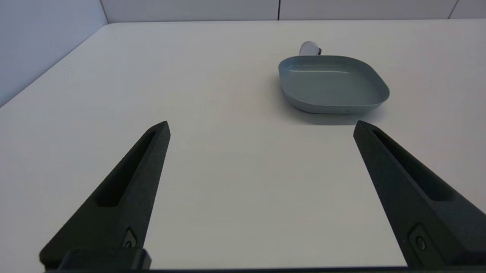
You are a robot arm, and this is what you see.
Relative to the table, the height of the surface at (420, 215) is 114mm.
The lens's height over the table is 182mm.
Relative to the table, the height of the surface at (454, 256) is 118mm.
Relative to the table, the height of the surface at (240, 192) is 0mm.
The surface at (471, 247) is 121mm above the table.
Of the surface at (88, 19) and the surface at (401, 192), the surface at (88, 19) is lower.
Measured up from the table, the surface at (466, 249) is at 121mm.
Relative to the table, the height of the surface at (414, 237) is 107mm.
